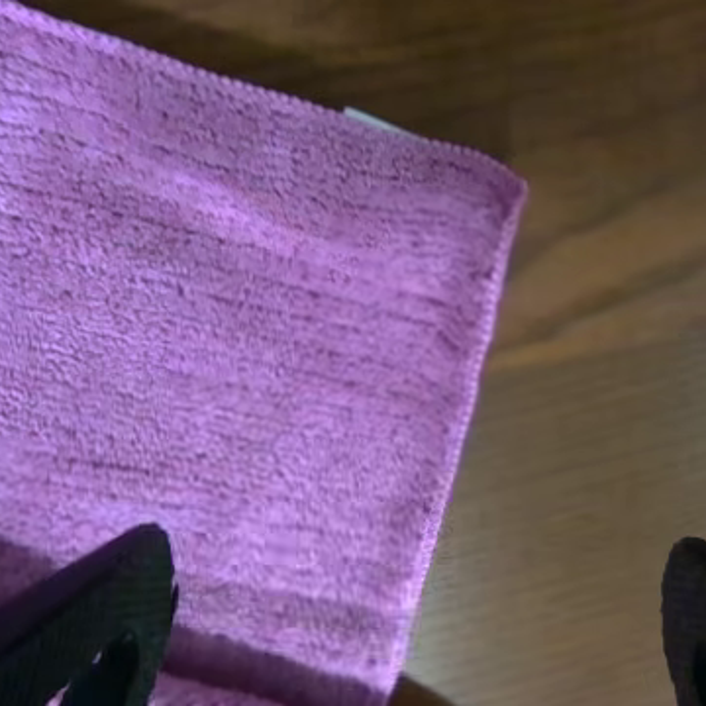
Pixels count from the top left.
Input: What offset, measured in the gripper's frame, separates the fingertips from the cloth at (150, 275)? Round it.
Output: 7 cm to the left, 2 cm up, 8 cm forward
